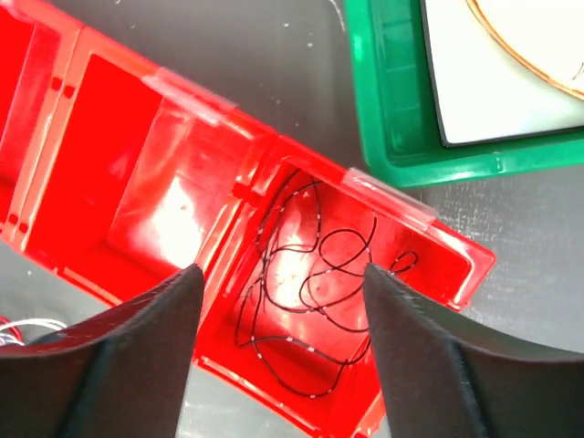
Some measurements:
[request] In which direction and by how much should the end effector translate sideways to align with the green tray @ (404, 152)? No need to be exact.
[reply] 8 centimeters right
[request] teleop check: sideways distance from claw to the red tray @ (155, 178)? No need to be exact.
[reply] 10 centimeters left
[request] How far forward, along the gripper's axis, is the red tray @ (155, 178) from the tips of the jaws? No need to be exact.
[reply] Approx. 12 centimeters
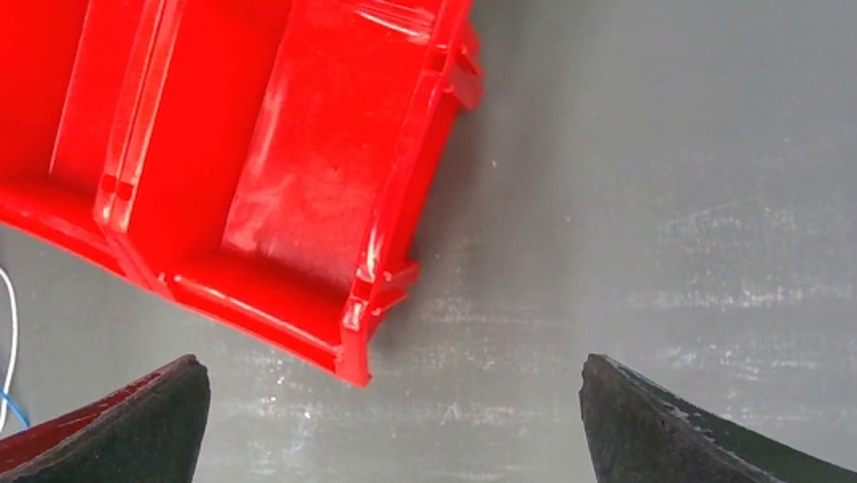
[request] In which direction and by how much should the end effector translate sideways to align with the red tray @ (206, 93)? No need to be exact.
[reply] 9 centimeters left
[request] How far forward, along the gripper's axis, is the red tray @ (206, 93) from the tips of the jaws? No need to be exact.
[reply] Approx. 16 centimeters
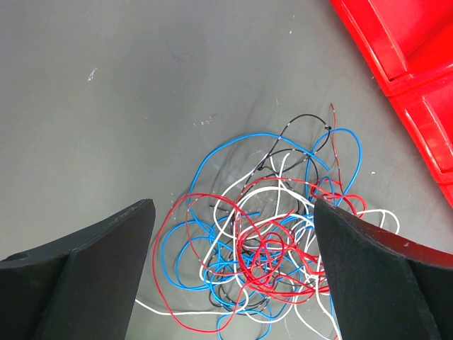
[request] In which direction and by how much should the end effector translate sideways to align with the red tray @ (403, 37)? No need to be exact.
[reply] 18 centimeters right
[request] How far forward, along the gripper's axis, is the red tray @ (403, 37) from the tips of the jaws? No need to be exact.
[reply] Approx. 22 centimeters
